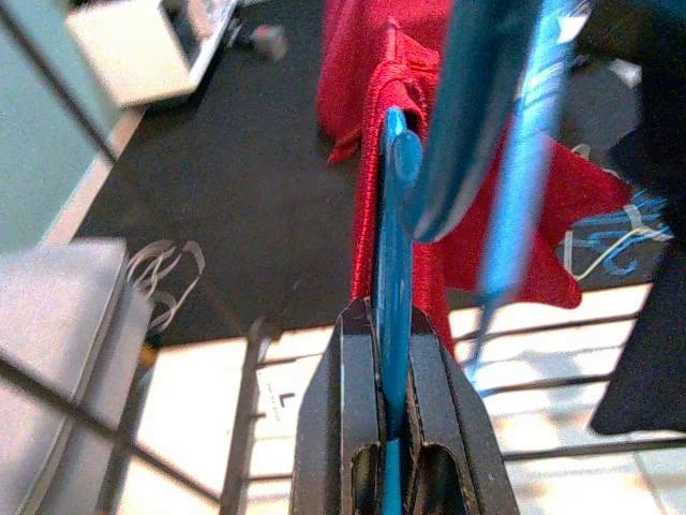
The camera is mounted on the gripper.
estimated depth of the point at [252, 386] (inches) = 32.8
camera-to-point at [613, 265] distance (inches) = 38.7
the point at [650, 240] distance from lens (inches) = 39.6
